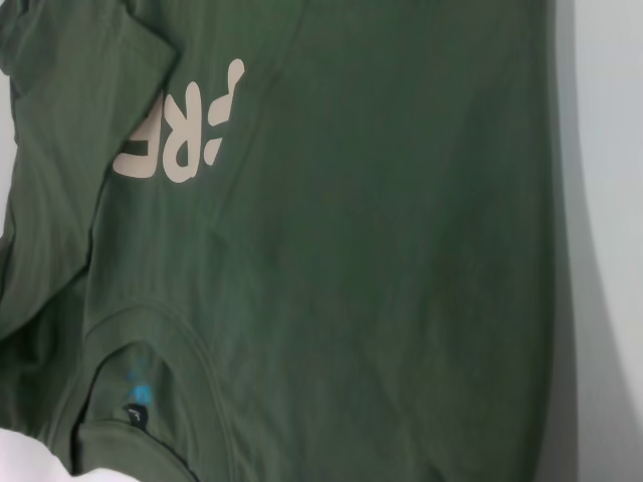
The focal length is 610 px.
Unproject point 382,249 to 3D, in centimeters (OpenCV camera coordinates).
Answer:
(2.0, 0.2, 22.1)

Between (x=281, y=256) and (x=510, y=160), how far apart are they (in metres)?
0.108

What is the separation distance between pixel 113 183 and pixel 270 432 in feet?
0.603

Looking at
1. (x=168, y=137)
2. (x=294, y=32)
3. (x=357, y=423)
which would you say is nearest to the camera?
(x=357, y=423)

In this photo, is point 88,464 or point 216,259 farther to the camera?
point 88,464

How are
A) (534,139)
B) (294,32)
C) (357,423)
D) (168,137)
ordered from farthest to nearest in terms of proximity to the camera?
(168,137) > (294,32) > (357,423) > (534,139)

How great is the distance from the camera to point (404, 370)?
211 millimetres

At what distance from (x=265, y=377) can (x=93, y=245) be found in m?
0.166

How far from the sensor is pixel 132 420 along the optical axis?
0.340 m

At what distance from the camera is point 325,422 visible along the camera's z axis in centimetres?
23.6

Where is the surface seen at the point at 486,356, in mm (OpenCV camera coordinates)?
(49, 36, 190)

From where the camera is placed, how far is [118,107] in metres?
0.355

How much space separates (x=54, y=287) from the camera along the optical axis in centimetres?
40.8

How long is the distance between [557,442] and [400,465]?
5.6 centimetres

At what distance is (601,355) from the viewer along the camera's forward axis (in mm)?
171

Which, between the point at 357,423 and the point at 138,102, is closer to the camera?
the point at 357,423

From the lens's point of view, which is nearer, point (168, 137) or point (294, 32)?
point (294, 32)

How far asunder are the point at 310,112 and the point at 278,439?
0.448ft

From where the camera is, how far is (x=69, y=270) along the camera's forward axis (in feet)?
1.301

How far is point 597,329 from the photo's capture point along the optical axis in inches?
6.76

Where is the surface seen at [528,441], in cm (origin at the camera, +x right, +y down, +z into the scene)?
(5.9, 5.8, 18.0)

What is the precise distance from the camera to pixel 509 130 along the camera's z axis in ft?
0.618

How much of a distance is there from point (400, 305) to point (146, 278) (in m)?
0.175
